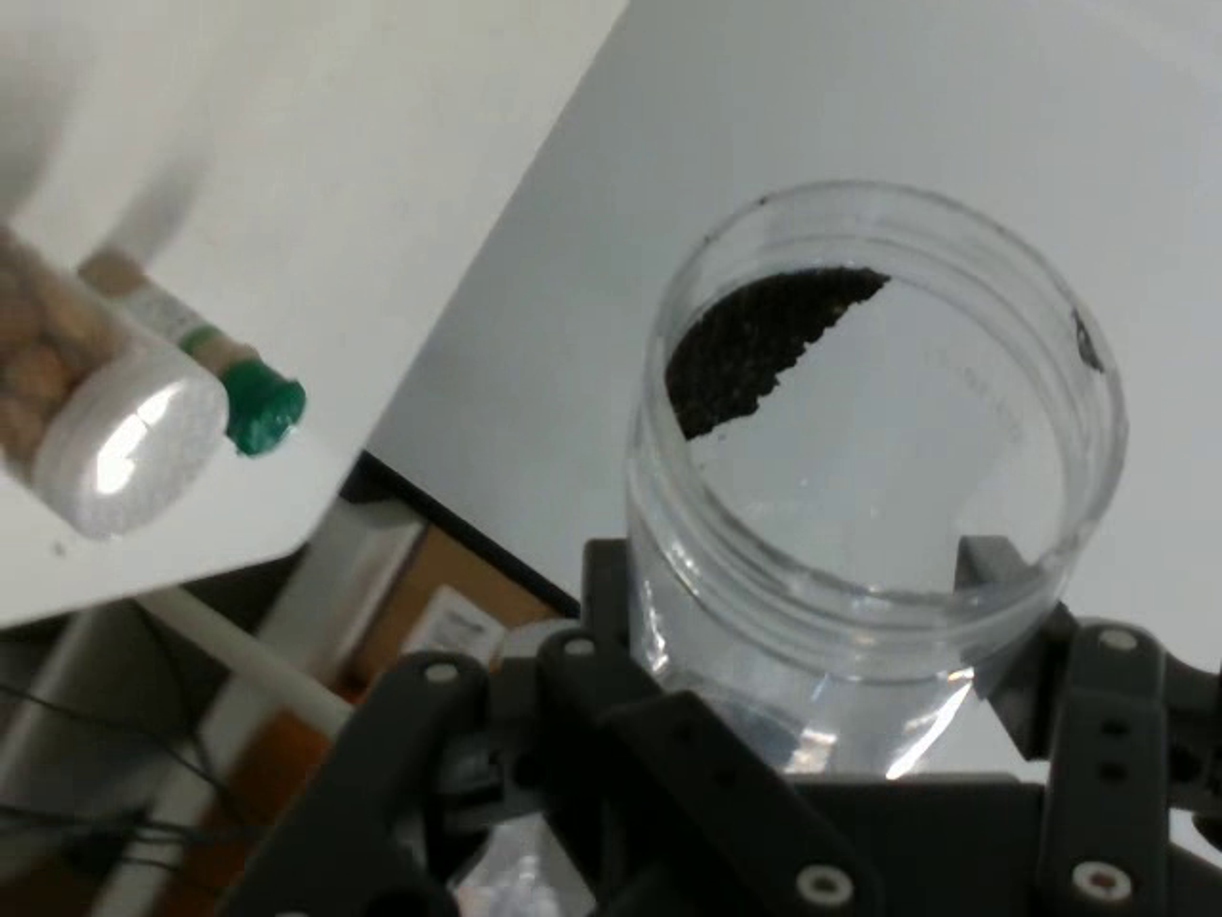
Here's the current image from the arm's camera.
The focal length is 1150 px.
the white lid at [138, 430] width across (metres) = 0.06
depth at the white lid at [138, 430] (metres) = 0.36
